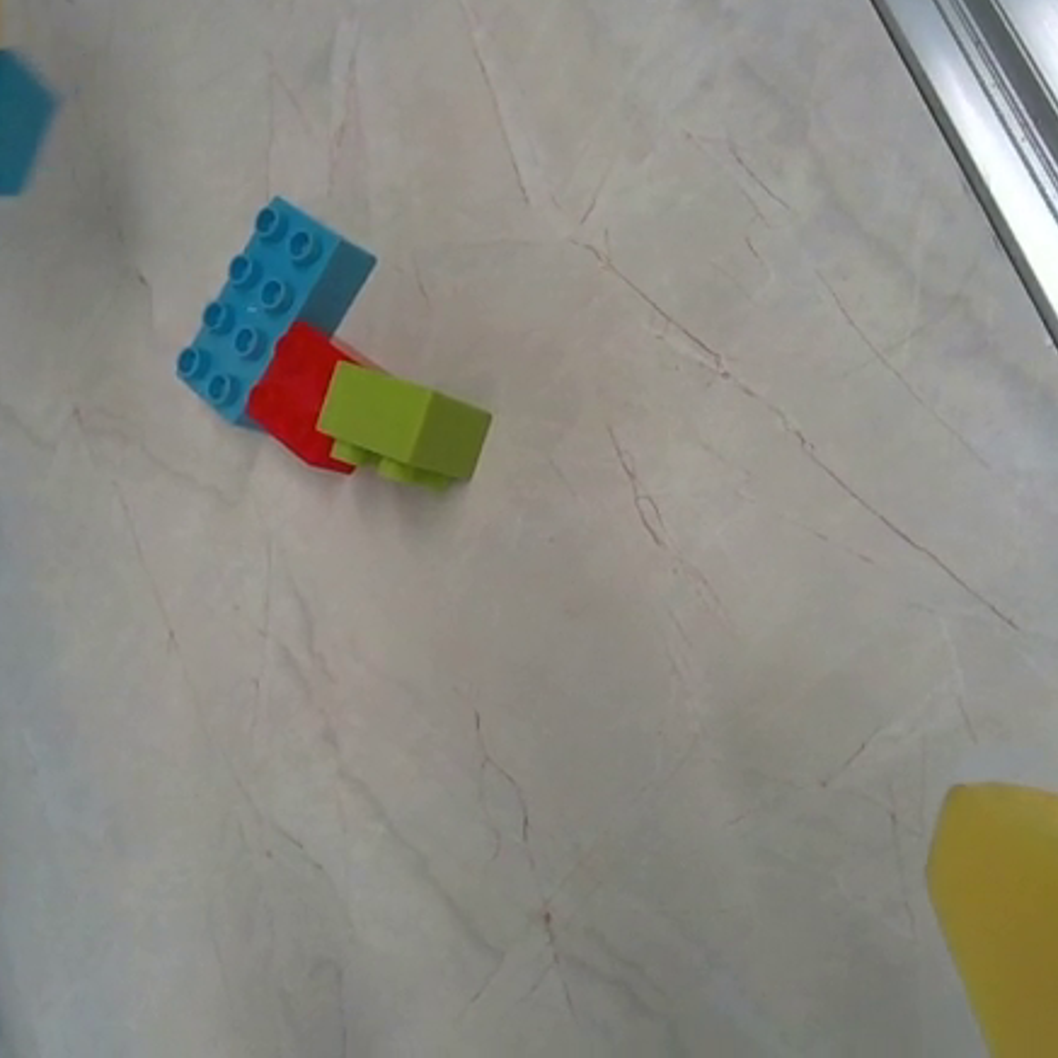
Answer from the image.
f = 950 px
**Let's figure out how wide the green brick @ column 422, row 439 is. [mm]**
24 millimetres

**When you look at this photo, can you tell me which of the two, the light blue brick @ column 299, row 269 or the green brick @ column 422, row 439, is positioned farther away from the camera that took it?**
the light blue brick

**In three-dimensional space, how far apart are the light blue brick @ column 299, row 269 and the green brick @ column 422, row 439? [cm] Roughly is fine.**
8 centimetres

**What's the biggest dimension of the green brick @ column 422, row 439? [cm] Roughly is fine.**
4 centimetres

